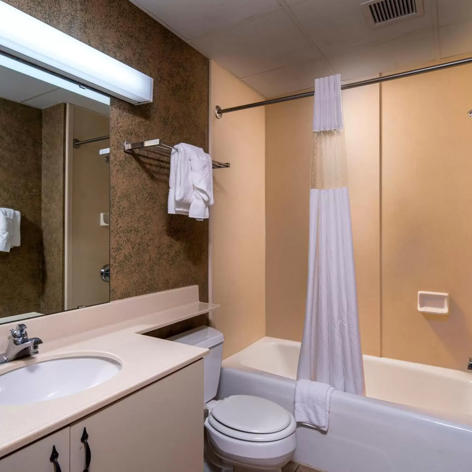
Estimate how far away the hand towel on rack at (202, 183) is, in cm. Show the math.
Endpoints: (201, 148), (201, 219)
True size ≈ 37.5 cm
Size in the image = 219 − 148 = 71 px
Focal length ≈ 350 px
Depth = focal length × true size ÷ size in the image = 350 × 37.5 ÷ 71 = 184.9 cm
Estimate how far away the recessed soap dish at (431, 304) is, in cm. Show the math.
Endpoints: (417, 302), (449, 302)
True size ≈ 21.0 cm
Size in the image = 449 − 417 = 32 px
Depth = focal length × true size ÷ size in the image = 350 × 21.0 ÷ 32 = 229.7 cm
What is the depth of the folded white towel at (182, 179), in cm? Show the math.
Endpoints: (183, 143), (180, 214)
True size ≈ 36.2 cm
Size in the image = √((183 − 180)² + (214 − 143)²) = 71 px
Depth = focal length × true size ÷ size in the image = 350 × 36.2 ÷ 71 = 178.5 cm
